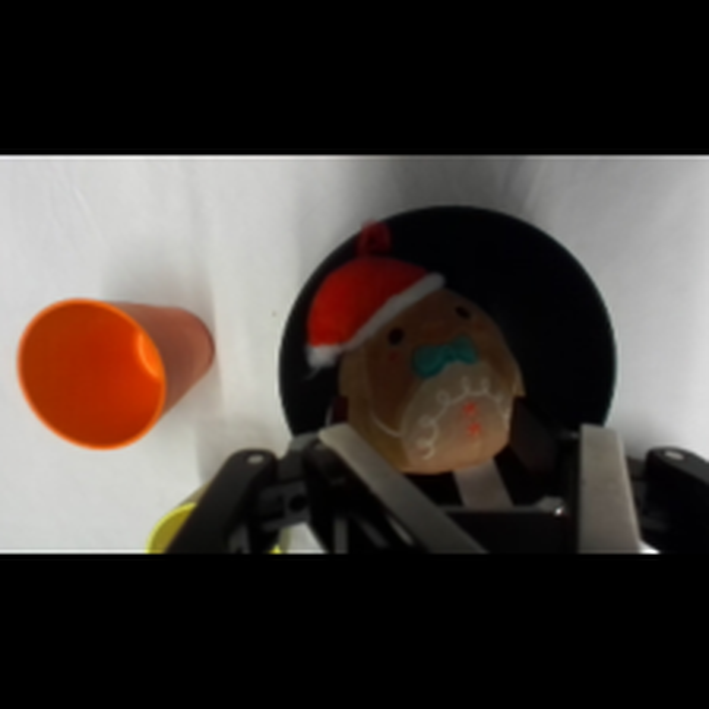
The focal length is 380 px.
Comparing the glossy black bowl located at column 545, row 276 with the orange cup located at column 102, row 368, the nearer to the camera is the glossy black bowl.
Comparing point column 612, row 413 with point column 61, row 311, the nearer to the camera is point column 61, row 311.
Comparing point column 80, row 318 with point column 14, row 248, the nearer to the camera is point column 80, row 318.
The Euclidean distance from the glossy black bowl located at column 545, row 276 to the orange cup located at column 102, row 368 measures 0.27 metres.
